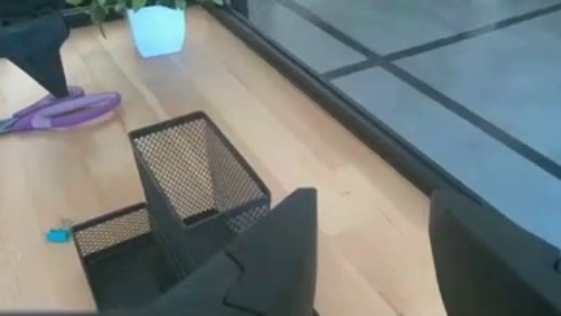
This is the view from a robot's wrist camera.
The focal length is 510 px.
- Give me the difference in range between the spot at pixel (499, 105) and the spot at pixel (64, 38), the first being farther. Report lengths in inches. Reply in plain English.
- The range offset of the spot at pixel (499, 105) beyond the spot at pixel (64, 38) is 68.5 inches.
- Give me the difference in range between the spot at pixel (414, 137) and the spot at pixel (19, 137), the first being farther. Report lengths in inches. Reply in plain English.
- The range offset of the spot at pixel (414, 137) beyond the spot at pixel (19, 137) is 57.7 inches.
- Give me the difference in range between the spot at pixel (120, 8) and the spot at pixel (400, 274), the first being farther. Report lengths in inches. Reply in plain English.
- The range offset of the spot at pixel (120, 8) beyond the spot at pixel (400, 274) is 7.7 inches.
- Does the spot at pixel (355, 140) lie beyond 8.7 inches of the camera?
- yes
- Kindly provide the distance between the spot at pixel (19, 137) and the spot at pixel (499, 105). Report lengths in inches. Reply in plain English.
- Straight-line distance, the spot at pixel (19, 137) to the spot at pixel (499, 105): 81.8 inches.
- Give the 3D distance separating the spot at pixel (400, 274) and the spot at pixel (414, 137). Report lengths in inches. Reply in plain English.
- The estimated distance from the spot at pixel (414, 137) to the spot at pixel (400, 274) is 65.9 inches.
